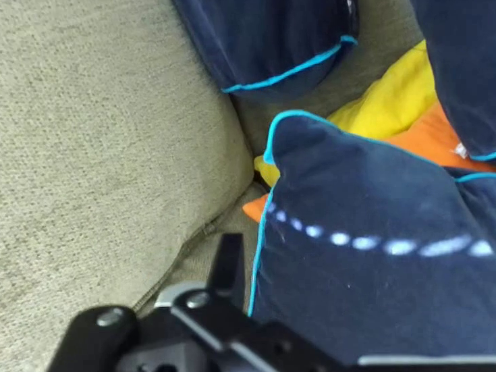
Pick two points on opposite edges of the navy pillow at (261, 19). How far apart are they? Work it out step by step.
Physical size ~ 16.8 cm
Edges: (182, 19), (357, 19)
Size in the image = 357 - 182 = 175 px
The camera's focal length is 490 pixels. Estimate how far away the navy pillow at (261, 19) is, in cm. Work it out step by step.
Distance = focal length * physical size / size in the image = 490 * 16.8 / 175 = 47.0 cm
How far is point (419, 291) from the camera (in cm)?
33.9
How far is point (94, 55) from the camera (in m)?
0.371
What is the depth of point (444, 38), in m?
0.362
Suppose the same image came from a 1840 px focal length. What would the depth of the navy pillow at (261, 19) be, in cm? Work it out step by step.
Distance = focal length * physical size / size in the image = 1840 * 16.8 / 175 = 176.6 cm
